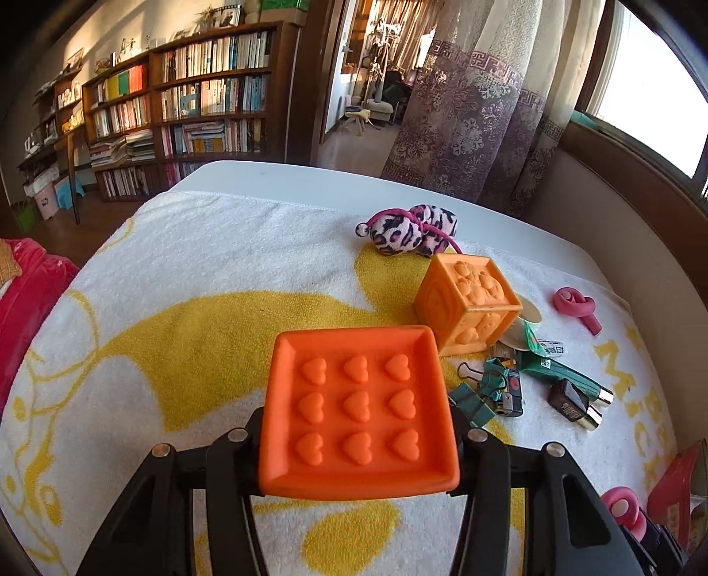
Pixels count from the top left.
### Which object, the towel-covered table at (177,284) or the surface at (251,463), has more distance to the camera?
the towel-covered table at (177,284)

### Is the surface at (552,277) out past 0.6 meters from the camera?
no

